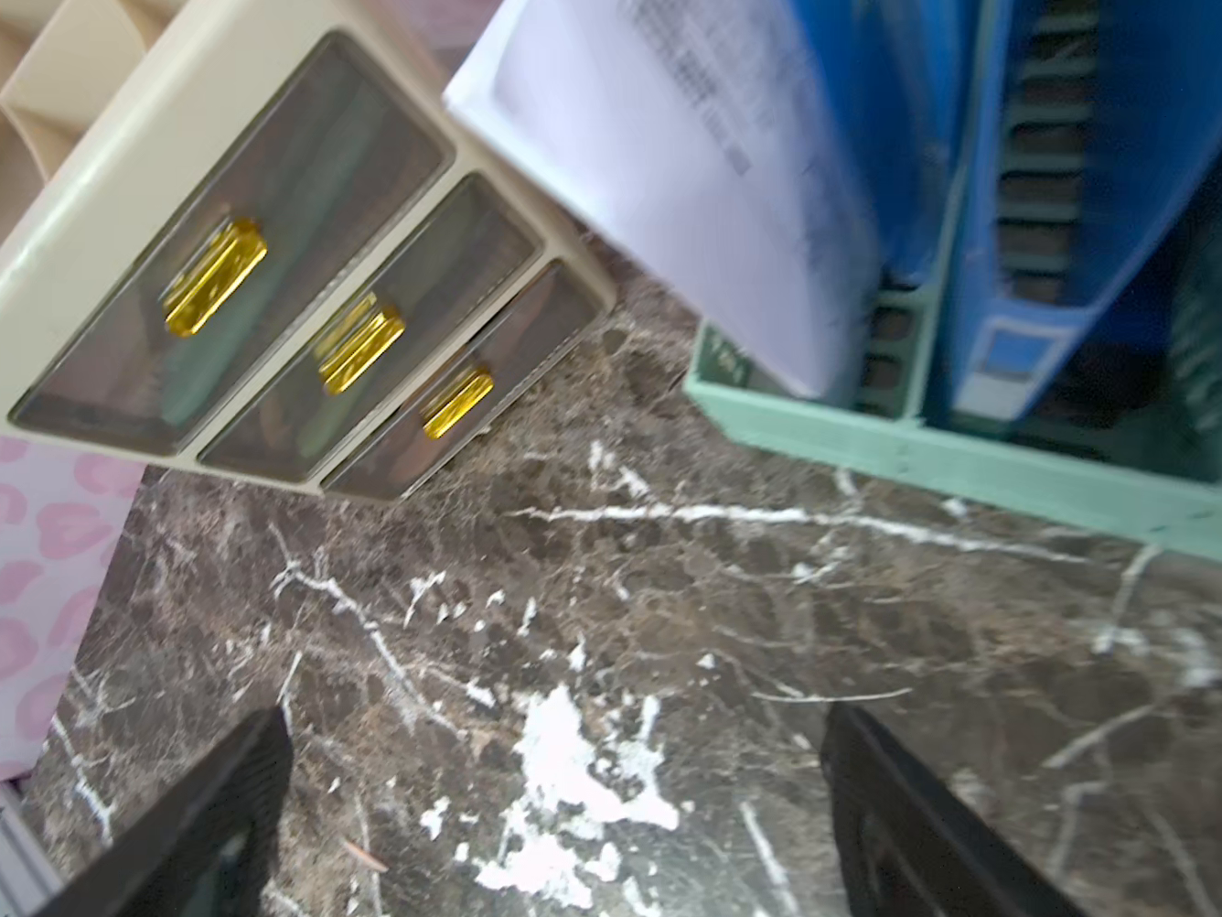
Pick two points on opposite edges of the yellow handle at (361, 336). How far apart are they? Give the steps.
Real size ≈ 4.6 cm
Endpoints: (321, 378), (391, 306)
Apparent size = √((391 − 321)² + (378 − 306)²) = 100 px
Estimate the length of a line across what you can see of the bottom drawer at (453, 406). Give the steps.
Real size ≈ 17.9 cm
Endpoints: (361, 496), (580, 284)
Apparent size = √((580 − 361)² + (496 − 284)²) = 305 px
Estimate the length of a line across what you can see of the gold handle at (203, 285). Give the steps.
Real size ≈ 5.0 cm
Endpoints: (168, 328), (255, 224)
Apparent size = √((255 − 168)² + (328 − 224)²) = 136 px
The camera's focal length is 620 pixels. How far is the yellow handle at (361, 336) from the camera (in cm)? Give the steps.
Depth = focal length × real size / apparent size = 620 × 4.6 / 100 = 28.5 cm
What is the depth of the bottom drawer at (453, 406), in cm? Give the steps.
Depth = focal length × real size / apparent size = 620 × 17.9 / 305 = 36.4 cm
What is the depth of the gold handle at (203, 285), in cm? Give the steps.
Depth = focal length × real size / apparent size = 620 × 5.0 / 136 = 22.8 cm
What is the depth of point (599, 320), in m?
0.379
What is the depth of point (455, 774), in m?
0.356
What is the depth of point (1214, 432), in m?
0.186
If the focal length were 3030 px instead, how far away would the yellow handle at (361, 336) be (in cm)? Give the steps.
Depth = focal length × real size / apparent size = 3030 × 4.6 / 100 = 139.4 cm
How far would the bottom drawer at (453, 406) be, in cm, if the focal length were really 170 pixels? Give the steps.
Depth = focal length × real size / apparent size = 170 × 17.9 / 305 = 10.0 cm
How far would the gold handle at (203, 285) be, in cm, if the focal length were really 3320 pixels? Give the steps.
Depth = focal length × real size / apparent size = 3320 × 5.0 / 136 = 122.1 cm
